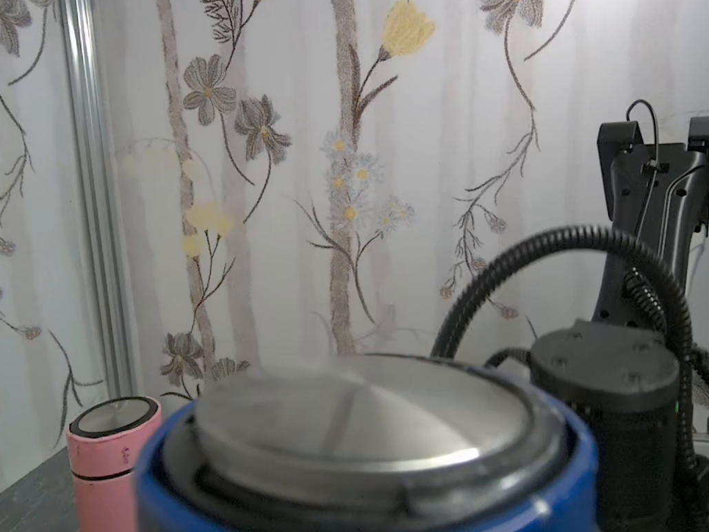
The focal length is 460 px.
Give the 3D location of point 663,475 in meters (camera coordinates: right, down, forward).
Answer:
(0.124, 0.078, 0.183)

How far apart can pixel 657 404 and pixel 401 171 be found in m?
0.589

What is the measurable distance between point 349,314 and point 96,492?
18.95 inches

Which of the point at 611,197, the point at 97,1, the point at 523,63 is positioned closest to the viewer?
the point at 611,197

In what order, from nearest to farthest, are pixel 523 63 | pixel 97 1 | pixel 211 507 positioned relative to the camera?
pixel 211 507
pixel 523 63
pixel 97 1

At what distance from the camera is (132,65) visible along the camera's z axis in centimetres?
78.3

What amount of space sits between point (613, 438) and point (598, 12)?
655 mm

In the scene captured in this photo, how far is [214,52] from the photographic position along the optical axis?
0.751 meters

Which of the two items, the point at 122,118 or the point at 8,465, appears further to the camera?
the point at 122,118

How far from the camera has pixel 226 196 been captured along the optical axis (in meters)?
0.795

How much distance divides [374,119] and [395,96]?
0.152ft

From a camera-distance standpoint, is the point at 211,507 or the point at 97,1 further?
the point at 97,1

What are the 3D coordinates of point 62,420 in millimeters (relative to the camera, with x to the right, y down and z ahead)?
(-476, 235, 796)

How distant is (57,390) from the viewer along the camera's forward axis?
30.86 inches

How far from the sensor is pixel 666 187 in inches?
12.37

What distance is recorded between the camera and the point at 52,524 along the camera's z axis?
0.582 m

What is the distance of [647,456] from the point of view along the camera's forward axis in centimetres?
17.9

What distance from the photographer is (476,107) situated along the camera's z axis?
0.689m

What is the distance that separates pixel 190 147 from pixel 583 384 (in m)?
0.749

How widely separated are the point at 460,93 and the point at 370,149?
158 mm

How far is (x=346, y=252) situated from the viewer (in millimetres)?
773

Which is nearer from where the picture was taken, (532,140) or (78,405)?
(532,140)

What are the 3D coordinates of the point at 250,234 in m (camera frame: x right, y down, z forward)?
(-0.174, -0.053, 0.800)
